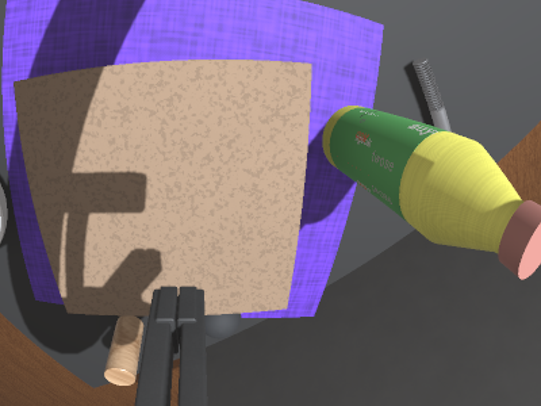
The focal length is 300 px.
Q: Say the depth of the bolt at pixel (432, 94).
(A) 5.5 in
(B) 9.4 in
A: B
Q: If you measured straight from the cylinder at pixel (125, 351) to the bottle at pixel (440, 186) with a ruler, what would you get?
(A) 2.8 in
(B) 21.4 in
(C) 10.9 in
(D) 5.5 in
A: C
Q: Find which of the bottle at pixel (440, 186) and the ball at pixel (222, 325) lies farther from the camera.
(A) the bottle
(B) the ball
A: B
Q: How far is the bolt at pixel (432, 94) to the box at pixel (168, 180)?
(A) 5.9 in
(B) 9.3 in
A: B
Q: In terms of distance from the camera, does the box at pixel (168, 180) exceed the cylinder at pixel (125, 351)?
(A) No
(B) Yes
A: A
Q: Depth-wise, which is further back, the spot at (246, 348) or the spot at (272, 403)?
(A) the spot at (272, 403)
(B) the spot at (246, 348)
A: B
